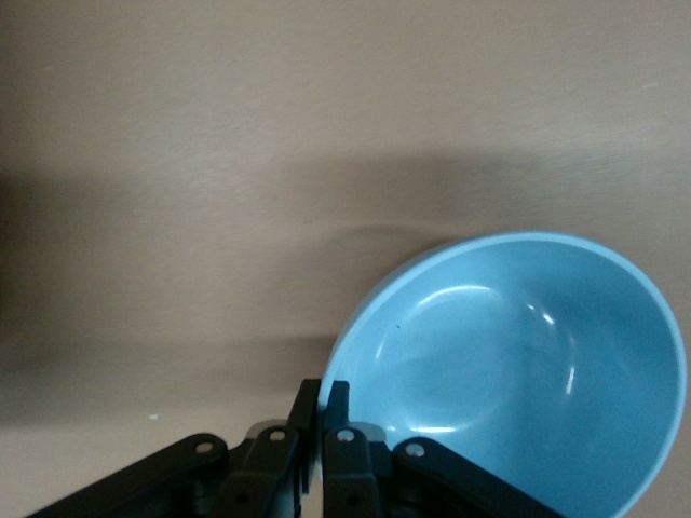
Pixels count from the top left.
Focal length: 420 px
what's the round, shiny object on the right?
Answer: it's a light blue bowl.
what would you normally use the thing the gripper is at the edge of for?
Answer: holding or serving food
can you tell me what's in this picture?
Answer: a black robot gripper is at the rim of a light blue bowl, over a plain beige surface.
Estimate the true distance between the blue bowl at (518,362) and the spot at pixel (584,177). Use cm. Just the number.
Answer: 8.8
